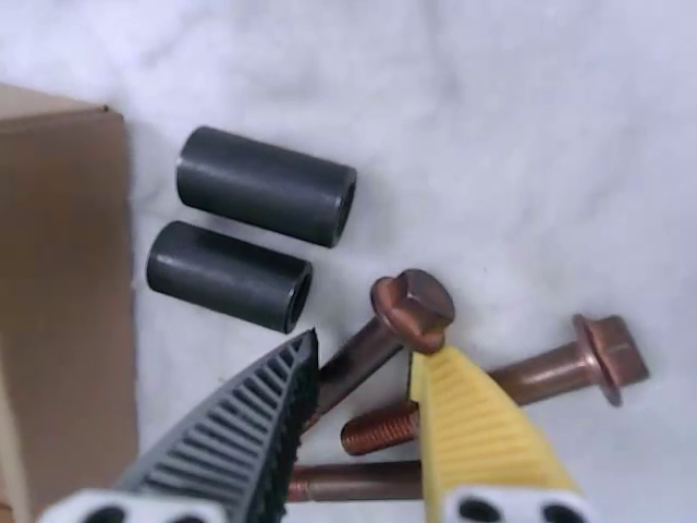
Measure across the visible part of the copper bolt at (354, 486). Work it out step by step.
Actual size ≈ 1.2 cm
Edge pixels: (354, 464), (355, 500)
Size in pixels = √((355 − 354)² + (500 − 464)²) = 36 px
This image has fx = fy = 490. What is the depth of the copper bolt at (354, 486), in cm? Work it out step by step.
Distance from the camera = focal length × actual size / size in pixels = 490 × 1.2 / 36 = 16.3 cm
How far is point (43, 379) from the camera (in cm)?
13.3
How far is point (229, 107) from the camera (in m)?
0.13
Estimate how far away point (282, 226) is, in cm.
13.0
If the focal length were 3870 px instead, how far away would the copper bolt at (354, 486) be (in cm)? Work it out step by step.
Distance from the camera = focal length × actual size / size in pixels = 3870 × 1.2 / 36 = 129.0 cm
